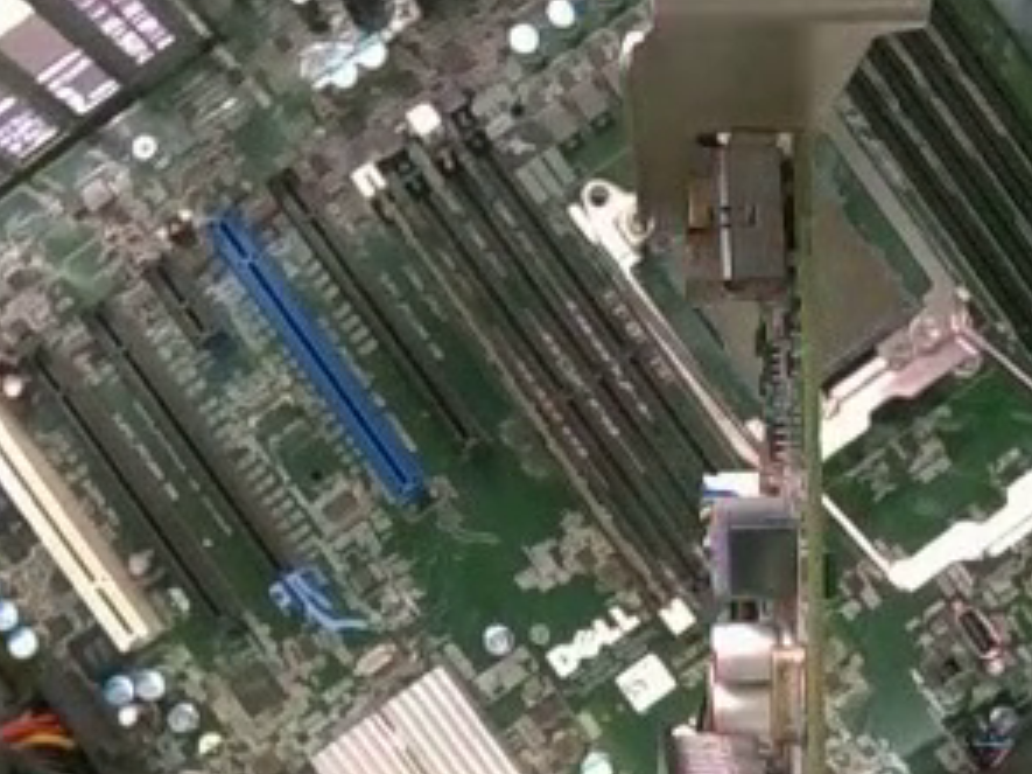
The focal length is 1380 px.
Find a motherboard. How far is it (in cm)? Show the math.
Pixel: (320, 408)
Edges: (77, 737), (1019, 57)
Apparent size = √((1019 − 77)² + (737 − 57)²) = 1162 px
Actual size ≈ 31.3 cm
Depth = focal length × actual size / apparent size = 1380 × 31.3 / 1162 = 37.2 cm
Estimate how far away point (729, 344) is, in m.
0.377
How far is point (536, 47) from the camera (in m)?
0.373
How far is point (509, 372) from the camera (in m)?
0.375
